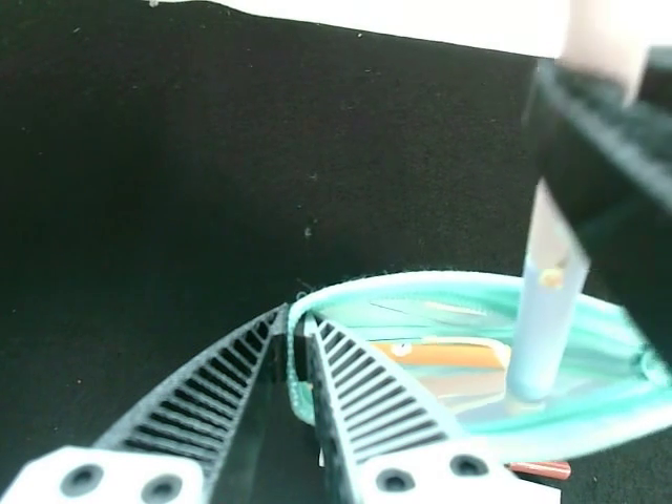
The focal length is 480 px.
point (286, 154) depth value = 11 inches
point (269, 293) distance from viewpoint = 11 inches
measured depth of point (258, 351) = 5 inches
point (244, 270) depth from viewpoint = 11 inches
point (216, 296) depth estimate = 11 inches
